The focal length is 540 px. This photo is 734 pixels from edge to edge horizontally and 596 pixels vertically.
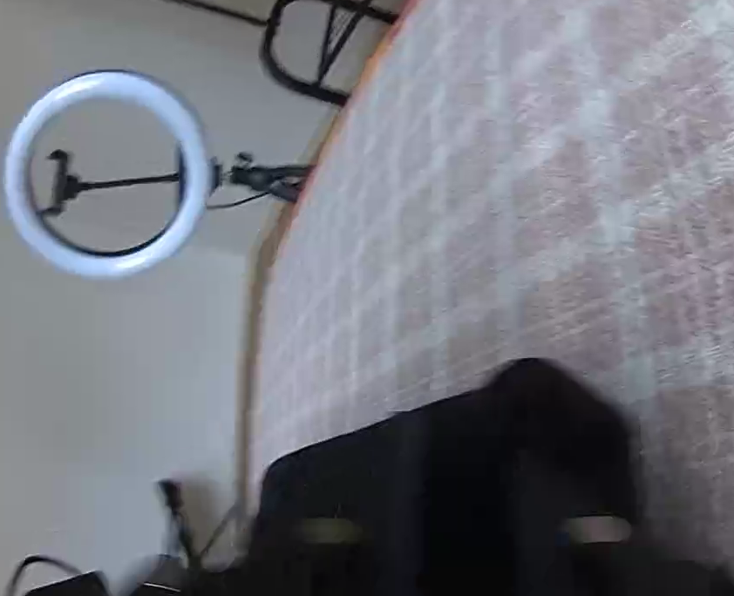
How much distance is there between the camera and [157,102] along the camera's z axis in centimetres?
50.6

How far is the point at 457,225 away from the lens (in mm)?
191

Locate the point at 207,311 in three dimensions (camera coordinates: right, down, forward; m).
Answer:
(-0.812, 0.068, 2.618)

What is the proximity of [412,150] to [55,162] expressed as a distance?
45.9 centimetres

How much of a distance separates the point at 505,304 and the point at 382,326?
0.101 metres

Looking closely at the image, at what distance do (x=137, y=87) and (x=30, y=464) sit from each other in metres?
2.255

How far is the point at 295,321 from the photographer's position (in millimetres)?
470

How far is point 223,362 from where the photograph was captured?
2596mm

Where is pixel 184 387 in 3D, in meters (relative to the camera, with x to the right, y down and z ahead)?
(-0.898, 0.427, 2.470)

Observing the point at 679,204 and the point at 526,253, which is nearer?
the point at 679,204

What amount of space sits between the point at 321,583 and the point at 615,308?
0.275ft

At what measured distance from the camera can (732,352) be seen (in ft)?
0.257

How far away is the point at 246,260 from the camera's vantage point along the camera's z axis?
8.950 feet

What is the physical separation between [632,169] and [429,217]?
111 millimetres

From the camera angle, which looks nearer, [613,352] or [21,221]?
[613,352]

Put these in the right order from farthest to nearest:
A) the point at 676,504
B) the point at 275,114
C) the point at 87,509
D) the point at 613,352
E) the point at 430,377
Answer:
the point at 87,509 → the point at 275,114 → the point at 430,377 → the point at 613,352 → the point at 676,504

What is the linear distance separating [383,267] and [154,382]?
7.956 ft

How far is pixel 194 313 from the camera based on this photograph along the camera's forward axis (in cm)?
258.8

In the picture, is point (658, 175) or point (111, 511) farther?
point (111, 511)

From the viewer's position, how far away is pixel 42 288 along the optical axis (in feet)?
7.401

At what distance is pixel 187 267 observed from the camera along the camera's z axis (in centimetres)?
261.7

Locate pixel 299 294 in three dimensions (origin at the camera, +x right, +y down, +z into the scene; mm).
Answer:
(-60, -3, 469)

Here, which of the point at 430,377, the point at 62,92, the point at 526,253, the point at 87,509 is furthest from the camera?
the point at 87,509
